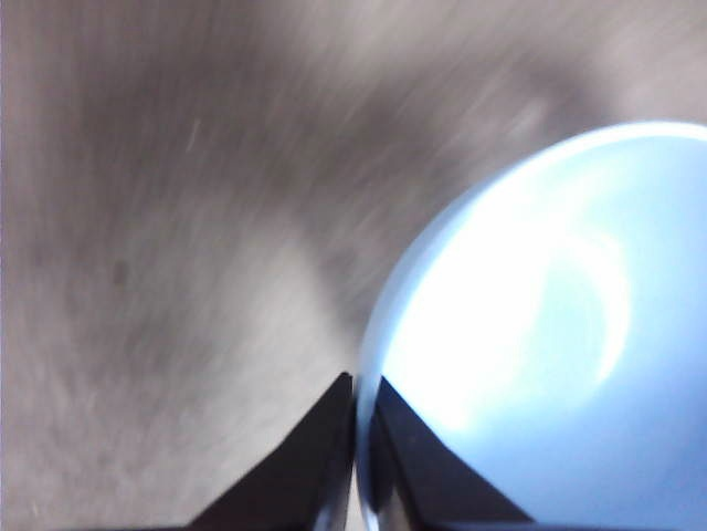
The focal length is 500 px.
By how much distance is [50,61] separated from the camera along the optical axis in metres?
0.143

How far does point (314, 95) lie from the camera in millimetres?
165

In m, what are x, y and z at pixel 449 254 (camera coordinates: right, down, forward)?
(0.027, -0.003, 0.157)

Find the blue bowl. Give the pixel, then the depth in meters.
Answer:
(551, 355), 0.177 meters

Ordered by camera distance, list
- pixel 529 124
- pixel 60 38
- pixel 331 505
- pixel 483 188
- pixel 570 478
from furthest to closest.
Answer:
pixel 529 124 → pixel 570 478 → pixel 60 38 → pixel 483 188 → pixel 331 505

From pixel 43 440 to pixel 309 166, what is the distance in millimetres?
122

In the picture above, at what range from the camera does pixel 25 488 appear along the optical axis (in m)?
0.159

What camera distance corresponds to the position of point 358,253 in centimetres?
17.9

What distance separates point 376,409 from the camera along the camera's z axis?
101 mm

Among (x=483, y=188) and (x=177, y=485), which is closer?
(x=483, y=188)

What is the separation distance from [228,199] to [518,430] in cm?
12.4

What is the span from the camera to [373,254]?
7.13 inches

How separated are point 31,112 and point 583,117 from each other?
0.618 feet

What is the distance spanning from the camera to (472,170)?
0.187 meters

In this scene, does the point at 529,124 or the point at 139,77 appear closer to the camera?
the point at 139,77

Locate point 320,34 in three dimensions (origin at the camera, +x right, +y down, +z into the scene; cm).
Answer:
(-1.3, -7.5, 16.2)

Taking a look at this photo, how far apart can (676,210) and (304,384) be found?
5.13 inches

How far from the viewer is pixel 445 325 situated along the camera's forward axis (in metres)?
0.166
